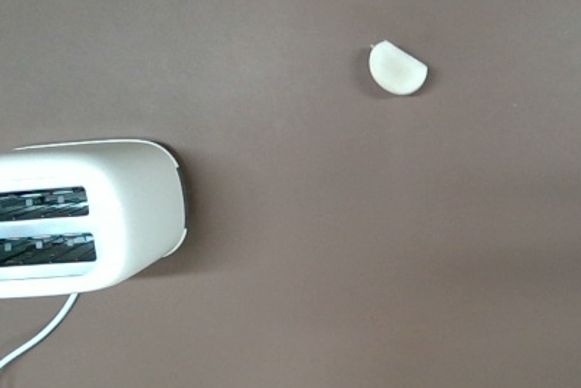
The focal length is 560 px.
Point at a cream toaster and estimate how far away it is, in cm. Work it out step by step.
Location: (38, 219)
Edge pixels: (31, 146), (47, 295)
Span in the image = √((47 − 31)² + (295 − 146)²) = 150 px
Actual span ≈ 13.8 cm
Depth = focal length × actual span / span in the image = 560 × 13.8 / 150 = 51.5 cm
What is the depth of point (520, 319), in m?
0.650
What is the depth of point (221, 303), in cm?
65.8
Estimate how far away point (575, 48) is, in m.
0.593
